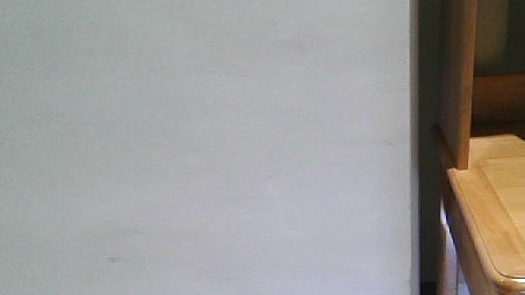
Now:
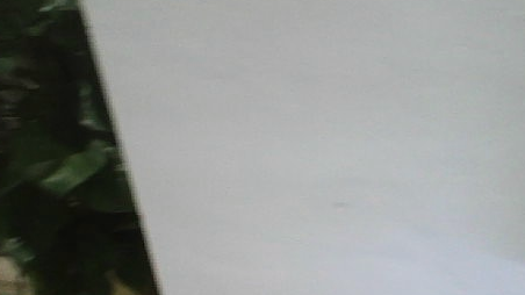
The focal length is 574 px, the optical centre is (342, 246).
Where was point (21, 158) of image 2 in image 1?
out of view
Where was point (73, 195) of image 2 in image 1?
out of view
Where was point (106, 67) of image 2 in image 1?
out of view
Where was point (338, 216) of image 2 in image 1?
[115, 271]
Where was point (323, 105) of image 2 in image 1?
[71, 144]
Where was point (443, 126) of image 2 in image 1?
[217, 160]
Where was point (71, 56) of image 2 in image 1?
out of view
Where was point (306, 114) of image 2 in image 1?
[51, 157]
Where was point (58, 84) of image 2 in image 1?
out of view
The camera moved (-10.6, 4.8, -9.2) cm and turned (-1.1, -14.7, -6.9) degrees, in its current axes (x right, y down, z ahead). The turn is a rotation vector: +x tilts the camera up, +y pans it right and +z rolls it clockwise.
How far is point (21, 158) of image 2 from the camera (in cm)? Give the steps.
Match in image 1: out of view, so can't triangulate
Depth by eye ≈ 122.4 cm
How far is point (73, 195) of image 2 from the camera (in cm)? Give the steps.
Match in image 1: out of view, so can't triangulate
Depth by eye ≈ 124.3 cm
